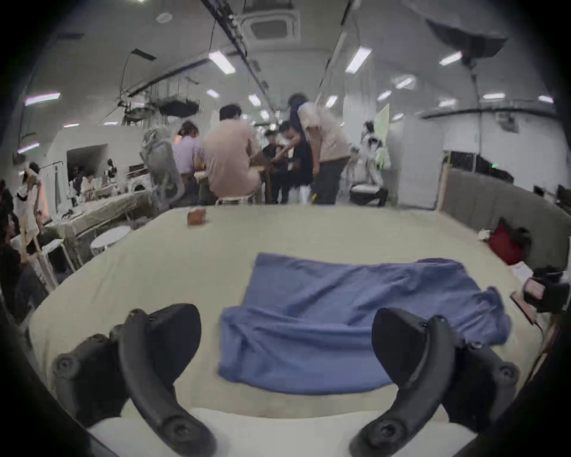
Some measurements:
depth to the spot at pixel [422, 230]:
67.4 centimetres
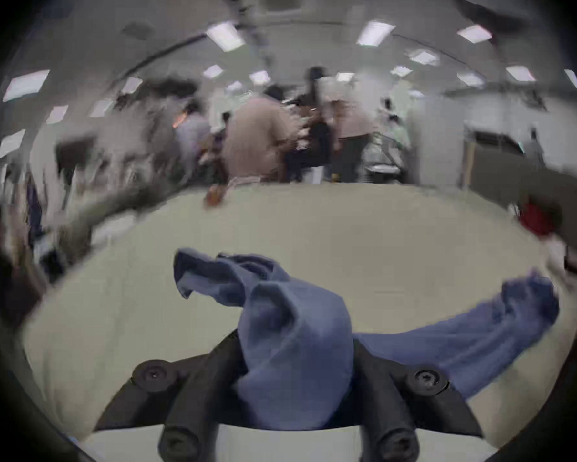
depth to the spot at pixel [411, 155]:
263.1 centimetres
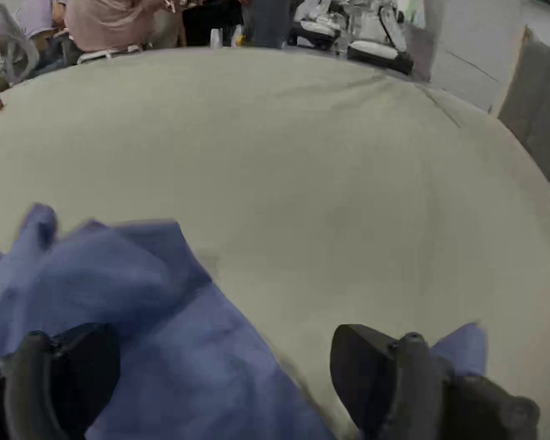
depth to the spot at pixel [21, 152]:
17.6 centimetres
